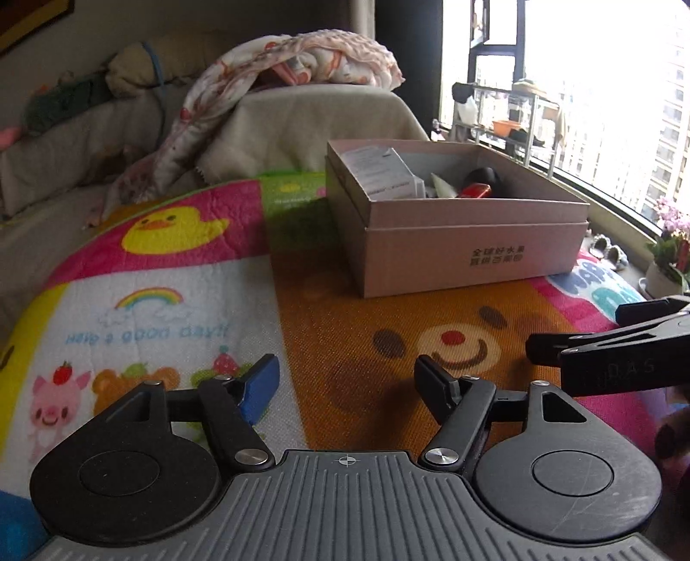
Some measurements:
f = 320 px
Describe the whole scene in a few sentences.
A black gripper reaches over a surface covered with a colourful cartoon-print cloth, where an open pink box holds a few items. Behind it is a sofa draped with covers and a bunched-up patterned blanket. On the right, a bright window looks out on tall buildings, with a rack and a potted flowering plant nearby.
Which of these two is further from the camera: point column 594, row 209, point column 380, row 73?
point column 594, row 209
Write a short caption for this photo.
A robot gripper faces an open pink box on a bright cartoon-print cloth in a living room.
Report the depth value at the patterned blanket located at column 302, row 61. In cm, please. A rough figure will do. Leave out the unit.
40
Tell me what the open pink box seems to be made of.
It seems to be made of cardboard.
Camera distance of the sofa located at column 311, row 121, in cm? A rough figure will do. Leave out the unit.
42
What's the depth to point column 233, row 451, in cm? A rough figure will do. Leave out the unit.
6
